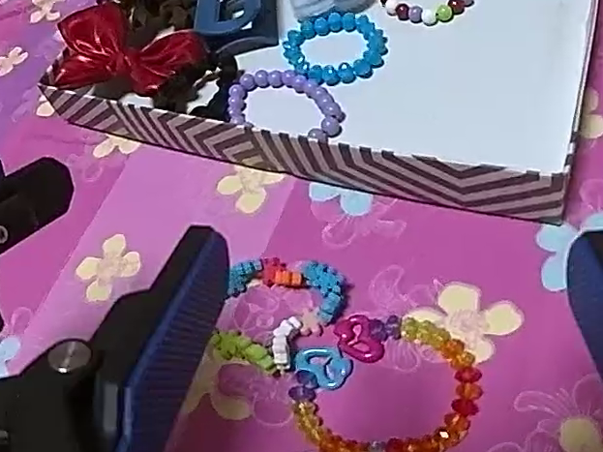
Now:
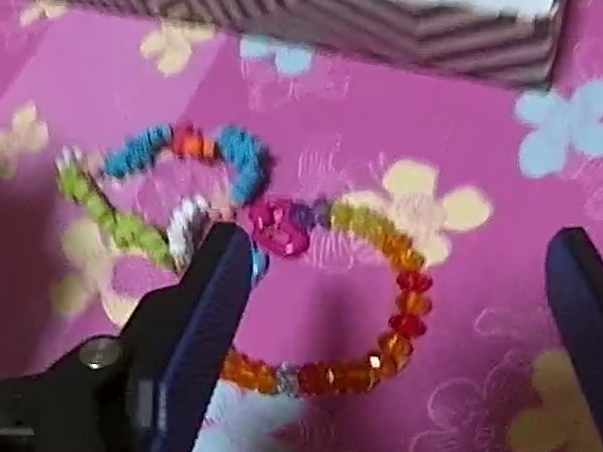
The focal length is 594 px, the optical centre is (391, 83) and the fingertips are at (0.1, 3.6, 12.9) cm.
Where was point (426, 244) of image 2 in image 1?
[475, 346]
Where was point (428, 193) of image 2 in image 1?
[473, 308]
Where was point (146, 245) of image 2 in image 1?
[250, 357]
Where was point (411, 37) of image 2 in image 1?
[454, 188]
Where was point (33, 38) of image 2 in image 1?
[110, 171]
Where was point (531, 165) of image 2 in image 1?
[551, 281]
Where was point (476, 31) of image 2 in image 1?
[506, 185]
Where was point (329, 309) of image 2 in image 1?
[405, 398]
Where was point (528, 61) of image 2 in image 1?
[546, 204]
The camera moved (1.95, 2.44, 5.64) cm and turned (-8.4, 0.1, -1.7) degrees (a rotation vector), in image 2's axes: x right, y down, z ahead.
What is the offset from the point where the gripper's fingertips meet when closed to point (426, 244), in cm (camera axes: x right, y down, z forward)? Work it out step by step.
In image 1: (475, 346)
Lens distortion: too large to triangulate
Estimated depth ≈ 17.3 cm
Right of the camera = (x - centre x) · depth / focal length = (426 - 391) · 17.3 / 594 = 1.0 cm
Down from the camera = (y - centre y) · depth / focal length = (244 - 83) · 17.3 / 594 = 4.7 cm
Offset = (right, down, depth) - fingertips = (1.0, 4.7, 17.3) - (0.1, 3.6, 12.9) = (0.9, 1.1, 4.4) cm
Would the fingertips close on that exact spot? no
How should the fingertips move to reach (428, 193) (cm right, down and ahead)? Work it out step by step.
In image 1: (473, 308)
Lens distortion: too large to triangulate
Estimated depth ≈ 18.4 cm
Right of the camera = (x - centre x) · depth / focal length = (428 - 391) · 18.4 / 594 = 1.1 cm
Down from the camera = (y - centre y) · depth / focal length = (193 - 83) · 18.4 / 594 = 3.4 cm
Offset = (right, down, depth) - fingertips = (1.1, 3.4, 18.4) - (0.1, 3.6, 12.9) = (1.0, -0.2, 5.5) cm
Would the fingertips close on that exact spot? no
